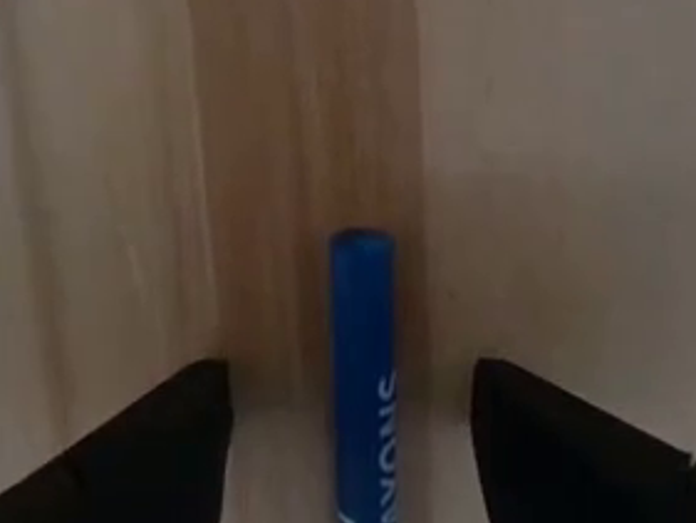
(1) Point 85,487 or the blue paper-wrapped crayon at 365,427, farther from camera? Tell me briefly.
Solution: Probably the blue paper-wrapped crayon at 365,427.
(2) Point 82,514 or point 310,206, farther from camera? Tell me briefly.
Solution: Probably point 310,206.
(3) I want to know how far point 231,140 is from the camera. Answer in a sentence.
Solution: Point 231,140 sits about 3.7 inches away.
